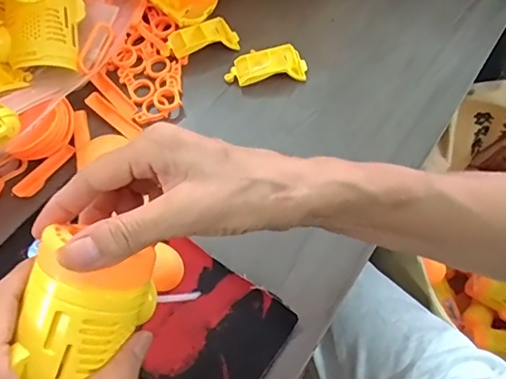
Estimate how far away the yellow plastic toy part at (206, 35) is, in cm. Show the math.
Edge pixels: (164, 51), (239, 40)
Real size ≈ 7.4 cm
Apparent size = √((239 - 164)² + (51 - 40)²) = 76 px
Focal length ≈ 510 px
Depth = focal length × real size / apparent size = 510 × 7.4 / 76 = 49.7 cm
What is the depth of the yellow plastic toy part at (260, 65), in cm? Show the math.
Edge pixels: (223, 76), (307, 68)
Real size ≈ 8.0 cm
Apparent size = √((307 - 223)² + (76 - 68)²) = 84 px
Depth = focal length × real size / apparent size = 510 × 8.0 / 84 = 48.6 cm
